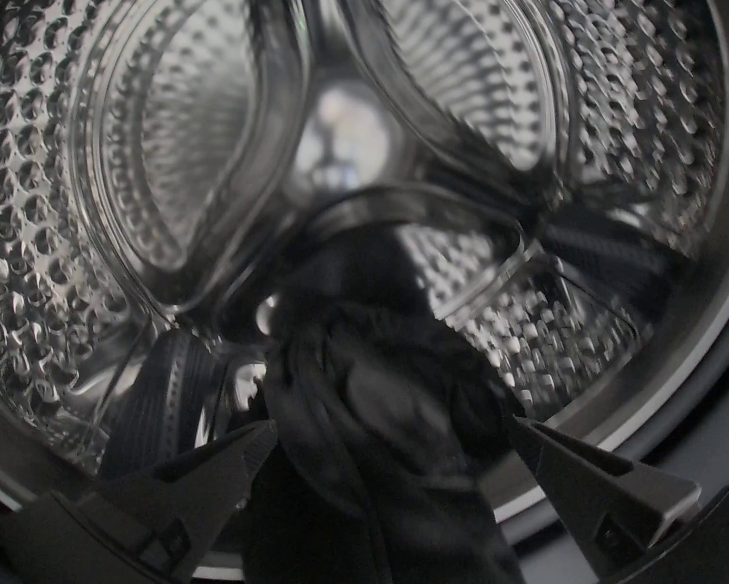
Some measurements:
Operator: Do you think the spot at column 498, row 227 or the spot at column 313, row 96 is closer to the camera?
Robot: the spot at column 313, row 96
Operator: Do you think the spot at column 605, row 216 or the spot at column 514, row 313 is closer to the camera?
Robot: the spot at column 605, row 216
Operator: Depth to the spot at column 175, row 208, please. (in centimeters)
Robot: 18.8 cm
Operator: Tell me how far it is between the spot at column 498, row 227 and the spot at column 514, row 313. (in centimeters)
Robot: 10.5 cm
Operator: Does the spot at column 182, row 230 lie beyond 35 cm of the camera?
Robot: no
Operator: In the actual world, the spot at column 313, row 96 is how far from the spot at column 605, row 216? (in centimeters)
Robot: 27.6 cm
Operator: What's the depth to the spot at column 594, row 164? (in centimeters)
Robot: 17.7 cm
